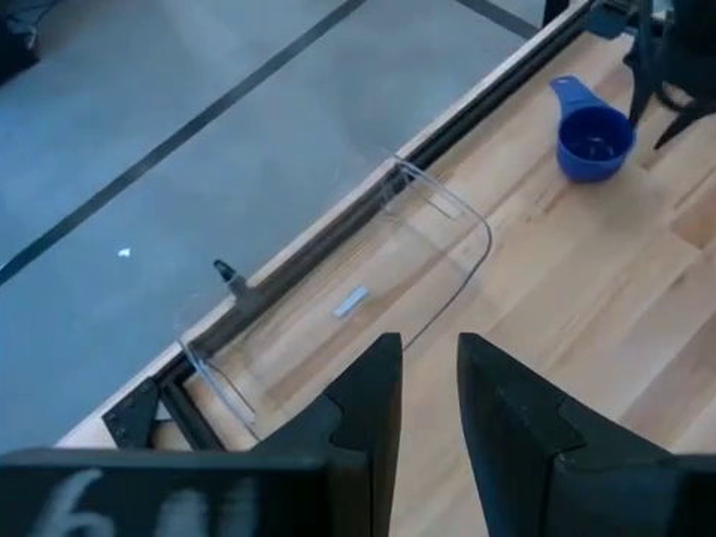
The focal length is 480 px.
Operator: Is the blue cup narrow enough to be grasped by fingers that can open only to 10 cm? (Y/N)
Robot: Y.
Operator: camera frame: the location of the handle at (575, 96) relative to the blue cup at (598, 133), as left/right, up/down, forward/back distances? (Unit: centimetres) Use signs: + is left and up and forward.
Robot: [2, 4, 0]
